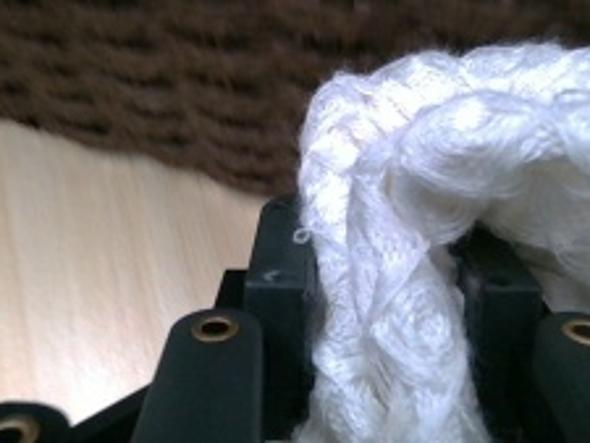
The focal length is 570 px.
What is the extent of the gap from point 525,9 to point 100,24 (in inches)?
3.38

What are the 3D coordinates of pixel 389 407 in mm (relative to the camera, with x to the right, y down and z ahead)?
(12, 24, 73)

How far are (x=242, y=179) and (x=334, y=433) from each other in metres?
0.10

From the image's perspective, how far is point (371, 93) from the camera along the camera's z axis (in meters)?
0.08

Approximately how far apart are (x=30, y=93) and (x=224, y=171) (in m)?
0.06

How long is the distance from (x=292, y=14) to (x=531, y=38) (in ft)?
0.14

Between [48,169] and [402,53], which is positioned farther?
[48,169]

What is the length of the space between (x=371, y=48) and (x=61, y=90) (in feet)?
0.34

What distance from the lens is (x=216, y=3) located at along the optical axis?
104 mm

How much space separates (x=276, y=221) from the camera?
0.294ft

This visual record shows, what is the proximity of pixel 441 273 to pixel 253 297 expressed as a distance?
2.6 centimetres

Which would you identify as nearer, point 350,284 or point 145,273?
point 350,284

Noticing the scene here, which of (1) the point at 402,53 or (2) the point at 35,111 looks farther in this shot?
(2) the point at 35,111

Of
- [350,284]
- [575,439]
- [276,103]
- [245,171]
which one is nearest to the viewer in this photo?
[575,439]

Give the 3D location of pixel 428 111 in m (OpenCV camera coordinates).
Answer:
(0.018, -0.015, 0.076)

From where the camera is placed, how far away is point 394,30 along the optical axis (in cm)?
9.0

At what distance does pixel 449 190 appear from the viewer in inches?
2.91

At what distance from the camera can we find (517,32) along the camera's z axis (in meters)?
0.07

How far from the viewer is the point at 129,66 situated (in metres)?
0.13

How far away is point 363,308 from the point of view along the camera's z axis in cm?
7.7

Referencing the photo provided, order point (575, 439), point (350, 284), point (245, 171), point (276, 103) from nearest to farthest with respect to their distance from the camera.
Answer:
point (575, 439) < point (350, 284) < point (276, 103) < point (245, 171)

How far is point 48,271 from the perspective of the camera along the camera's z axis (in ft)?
0.54

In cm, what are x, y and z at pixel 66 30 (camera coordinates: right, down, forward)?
(-5.2, -4.4, 12.9)
